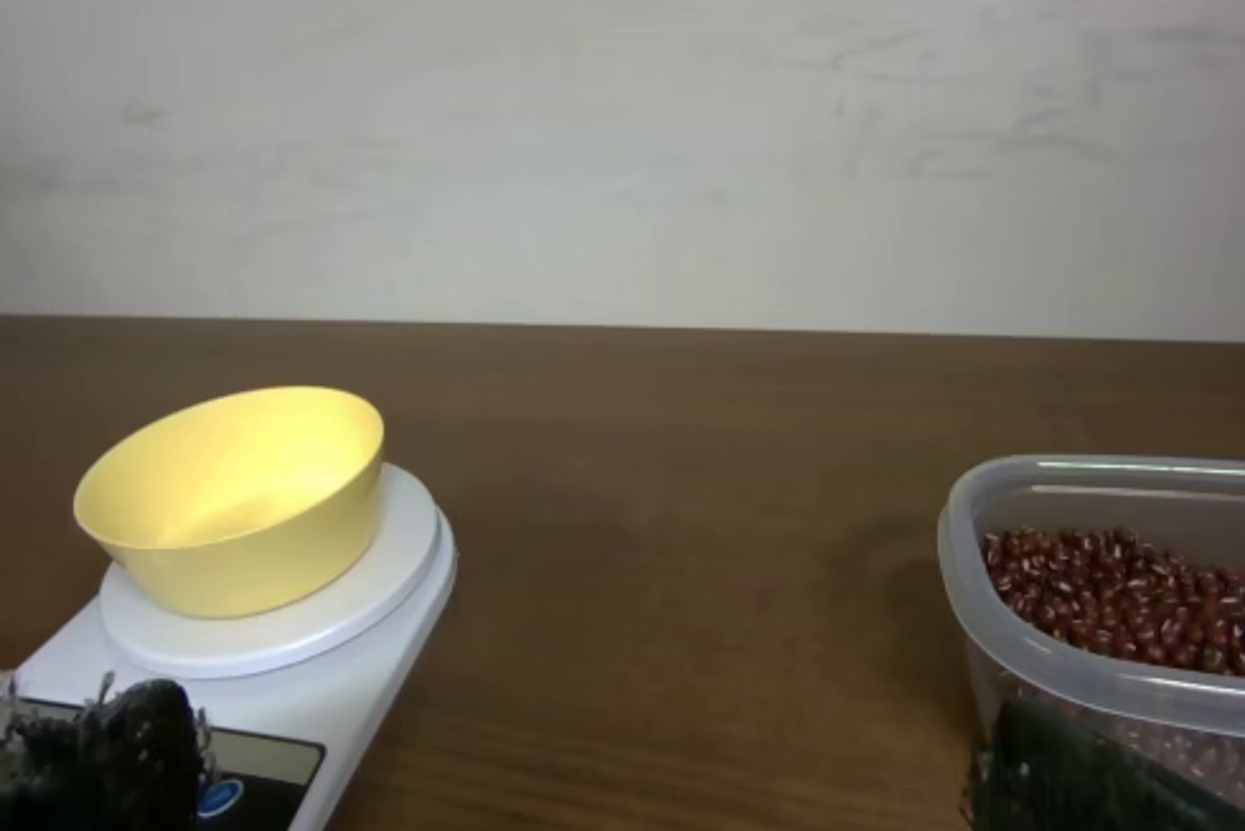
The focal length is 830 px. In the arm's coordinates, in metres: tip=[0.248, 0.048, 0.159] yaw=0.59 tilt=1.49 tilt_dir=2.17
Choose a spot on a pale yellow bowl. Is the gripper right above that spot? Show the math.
Pale yellow bowl: at (229, 501)
Spot straight below the gripper: below the image
Gap right in the image ≈ -0.183 m
Gap up in the image ≈ 0.250 m
Image right, in the arm's axes = (cos(yaw), sin(yaw)) = (cos(0.59), sin(0.59)) = (0.831, 0.556)
Image up, in the arm's axes = (-sin(yaw), cos(yaw)) = (-0.556, 0.831)
Move = gap right × image right + gap up × image up = -0.183 × (0.831, 0.556) + 0.250 × (-0.556, 0.831) = (-0.291, 0.106) m
New position = tip + move = (0.248, 0.048) + (-0.291, 0.106) = (-0.043, 0.154) m
Length of the move = √((-0.291)² + 0.106²) = 0.310 m
Lined up (within 0.02 m)? 0.310 ≥ 0.02, so no
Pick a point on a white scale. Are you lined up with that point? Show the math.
White scale: at (290, 672)
Spot straight below the gripper: below the image
Gap right in the image ≈ -0.130 m
Gap up in the image ≈ 0.162 m
Image right, in the arm's axes = (cos(yaw), sin(yaw)) = (cos(0.59), sin(0.59)) = (0.831, 0.556)
Image up, in the arm's axes = (-sin(yaw), cos(yaw)) = (-0.556, 0.831)
Move = gap right × image right + gap up × image up = -0.130 × (0.831, 0.556) + 0.162 × (-0.556, 0.831) = (-0.198, 0.062) m
New position = tip + move = (0.248, 0.048) + (-0.198, 0.062) = (0.050, 0.110) m
Length of the move = √((-0.198)² + 0.062²) = 0.207 m
Lined up (within 0.02 m)? 0.207 ≥ 0.02, so no
